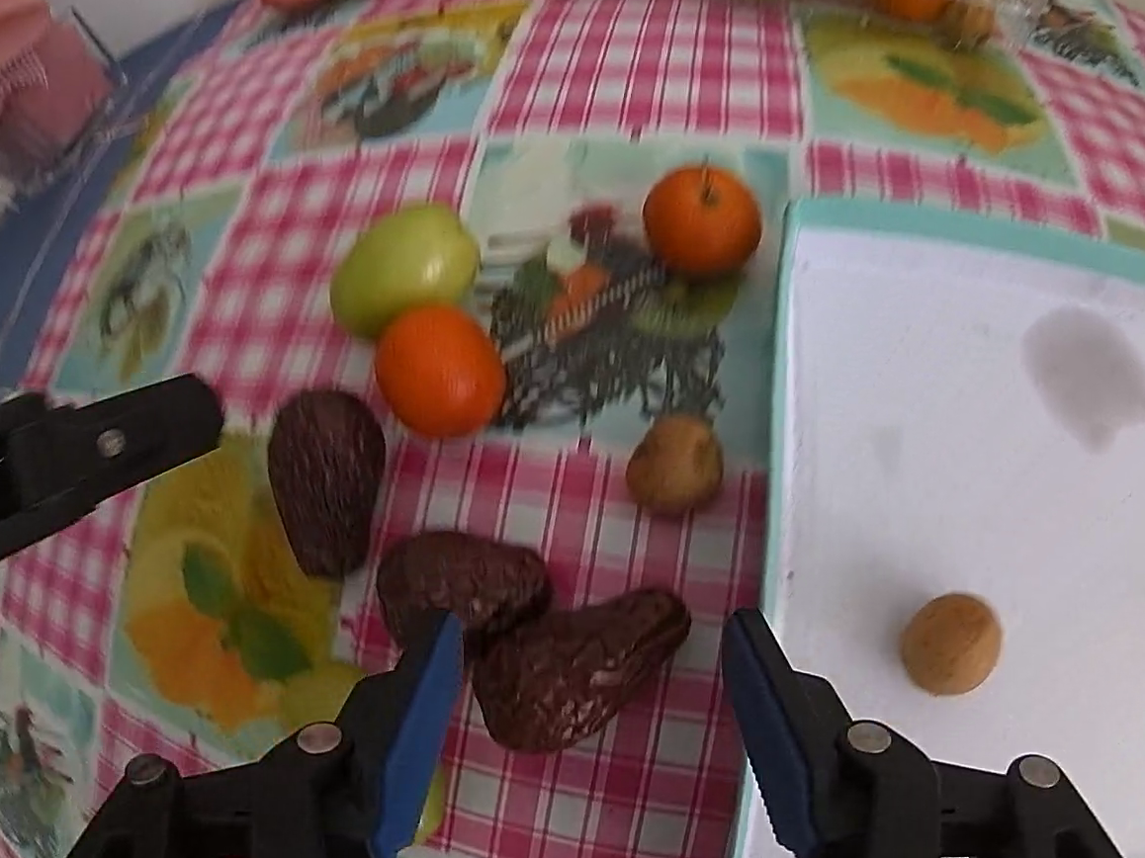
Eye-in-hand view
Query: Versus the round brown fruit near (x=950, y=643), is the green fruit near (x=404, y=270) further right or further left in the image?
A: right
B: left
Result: B: left
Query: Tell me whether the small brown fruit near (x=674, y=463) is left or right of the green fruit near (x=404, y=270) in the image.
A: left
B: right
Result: B: right
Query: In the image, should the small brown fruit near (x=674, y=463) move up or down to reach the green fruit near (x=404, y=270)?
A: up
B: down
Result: A: up
